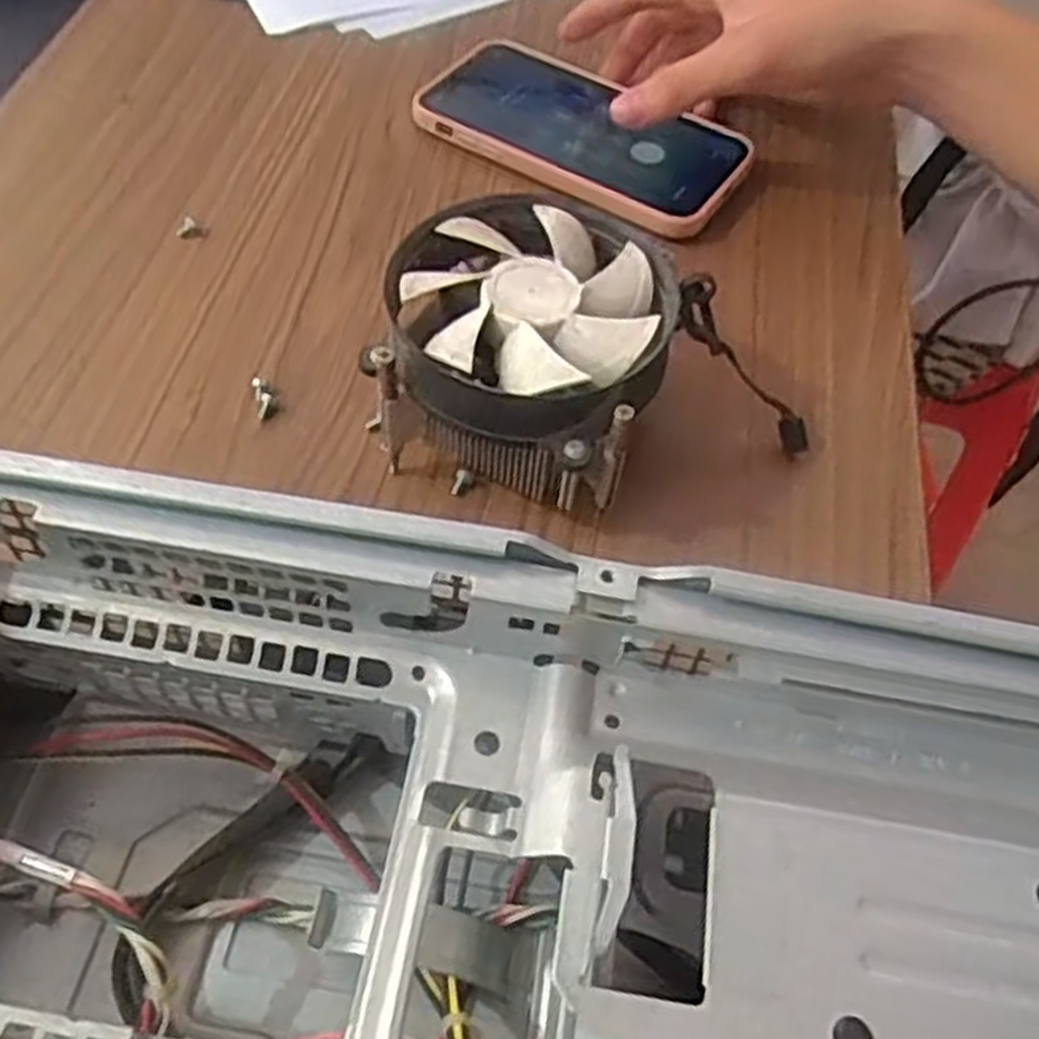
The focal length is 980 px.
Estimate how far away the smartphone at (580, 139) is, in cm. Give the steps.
Edge pixels: (434, 78), (728, 197)
Physical size parallel to the image plane ≈ 15.1 cm
Size in the image = sqrt((728 - 434)^2 + (197 - 78)^2) = 317 px
Distance from the camera = focal length * physical size / size in the image = 980 * 15.1 / 317 = 46.7 cm
